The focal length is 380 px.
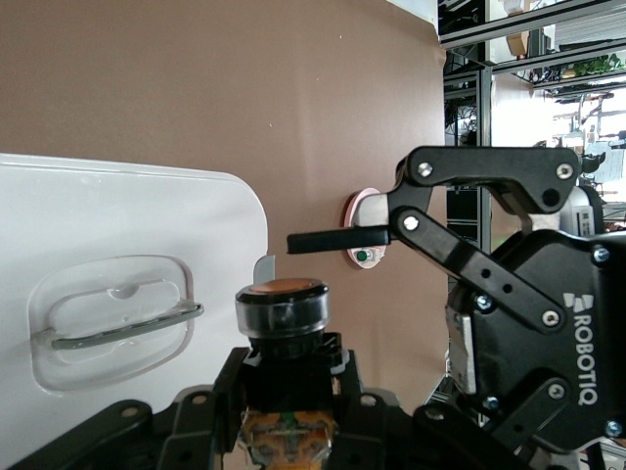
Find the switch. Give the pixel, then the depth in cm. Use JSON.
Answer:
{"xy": [285, 313], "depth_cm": 12.8}

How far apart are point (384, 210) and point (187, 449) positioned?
9.6cm

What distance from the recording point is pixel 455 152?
0.13 metres

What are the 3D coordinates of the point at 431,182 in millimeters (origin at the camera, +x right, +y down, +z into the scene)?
(41, -20, 135)

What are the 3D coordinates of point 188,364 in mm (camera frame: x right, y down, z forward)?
(-115, 113, 340)

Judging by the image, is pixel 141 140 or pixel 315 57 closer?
pixel 141 140

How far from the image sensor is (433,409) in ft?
0.36

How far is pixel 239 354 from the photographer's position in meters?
0.15

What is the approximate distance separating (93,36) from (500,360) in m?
0.48

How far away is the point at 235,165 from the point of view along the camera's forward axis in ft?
1.84

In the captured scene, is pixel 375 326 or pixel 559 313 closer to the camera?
pixel 559 313

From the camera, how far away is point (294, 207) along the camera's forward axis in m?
0.68

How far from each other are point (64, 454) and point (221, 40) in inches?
21.90

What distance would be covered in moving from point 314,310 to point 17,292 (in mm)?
215

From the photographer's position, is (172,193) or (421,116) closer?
(172,193)

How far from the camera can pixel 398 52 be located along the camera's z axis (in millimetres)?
964

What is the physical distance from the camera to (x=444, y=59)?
4.028 ft

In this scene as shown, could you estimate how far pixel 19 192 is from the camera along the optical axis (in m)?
0.23
